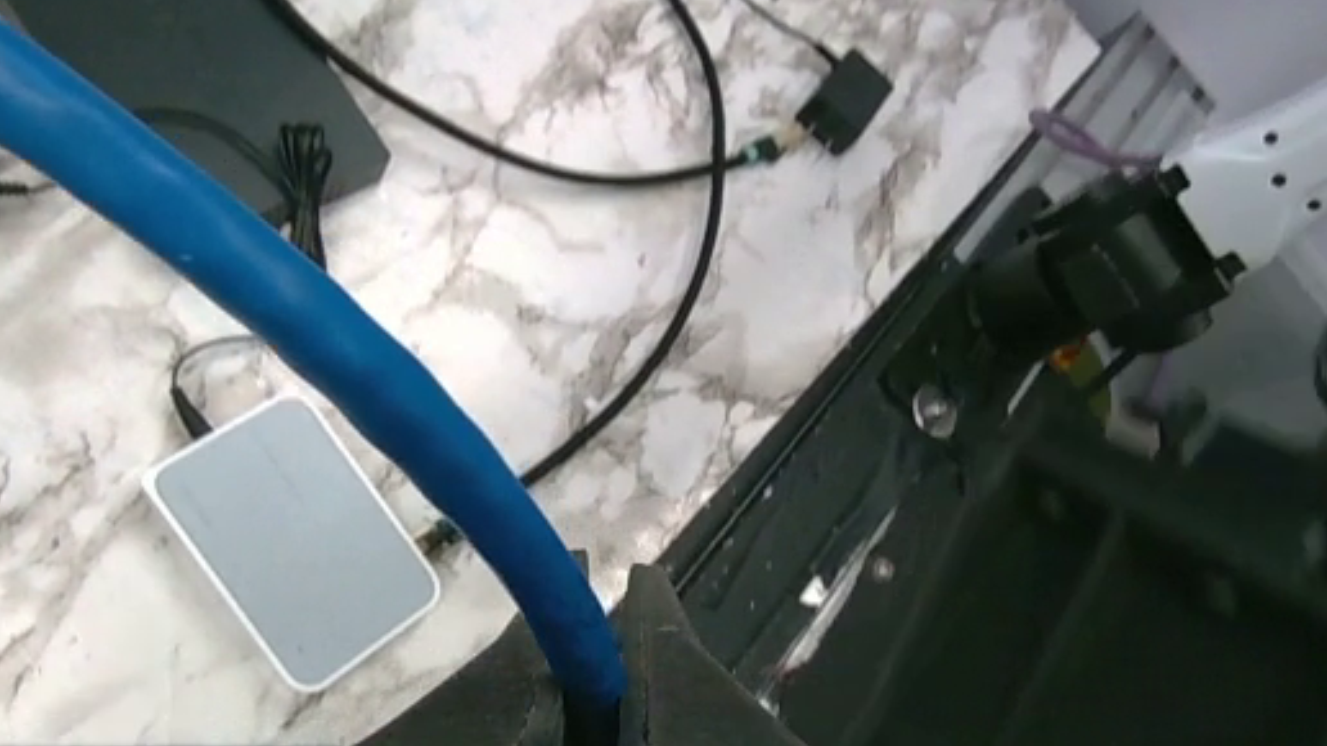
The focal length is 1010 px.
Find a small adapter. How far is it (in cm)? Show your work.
Pixel: (839, 111)
Edges: (818, 139), (873, 65)
Apparent size = sqrt((873 - 818)^2 + (139 - 65)^2) = 92 px
Real size: about 5.4 cm
Depth = focal length * real size / apparent size = 1010 * 5.4 / 92 = 59.3 cm
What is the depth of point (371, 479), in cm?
42.4
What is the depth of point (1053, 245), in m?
0.49
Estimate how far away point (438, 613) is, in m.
0.42
